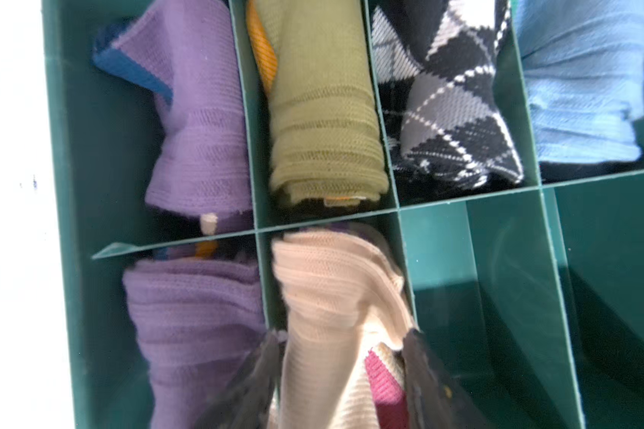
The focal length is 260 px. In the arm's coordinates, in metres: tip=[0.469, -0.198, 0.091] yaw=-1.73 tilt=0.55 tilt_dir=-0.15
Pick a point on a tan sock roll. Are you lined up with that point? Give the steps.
Tan sock roll: pixel (330, 289)
Spot straight below the gripper: (337, 345)
Gap right in the image ≈ -0.002 m
Gap up in the image ≈ 0.019 m
Image right, in the arm's axes = (cos(yaw), sin(yaw)) = (cos(-1.73), sin(-1.73)) = (-0.159, -0.987)
Image up, in the arm's axes = (-sin(yaw), cos(yaw)) = (0.987, -0.159)
Move = gap right × image right + gap up × image up = -0.002 × (-0.159, -0.987) + 0.019 × (0.987, -0.159) = (0.019, -0.001) m
Target = tip + move = (0.469, -0.198) + (0.019, -0.001) = (0.488, -0.199) m
Distance to move = √(0.019² + (-0.001)²) = 0.019 m
Lined up (within 0.02 m)? 0.019 < 0.02, so yes
